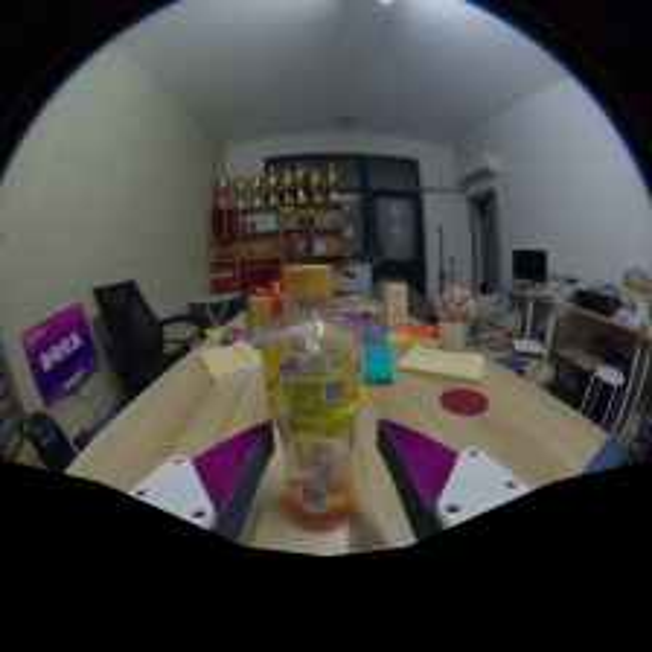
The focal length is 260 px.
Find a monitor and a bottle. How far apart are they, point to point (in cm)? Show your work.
Monitor: at (528, 266), depth ≈ 215.2 cm
Bottle: at (309, 353), depth ≈ 13.8 cm
Gap across the image ≈ 241.1 cm
Depth gap = 215.2 - 13.8 = 201.4 cm
Distance = √(gap across the image² + depth gap²) = √(241.1² + 201.4²) = 314.2 cm
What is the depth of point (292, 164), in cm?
326.2
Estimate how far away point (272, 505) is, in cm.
20.3
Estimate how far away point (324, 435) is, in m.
0.15
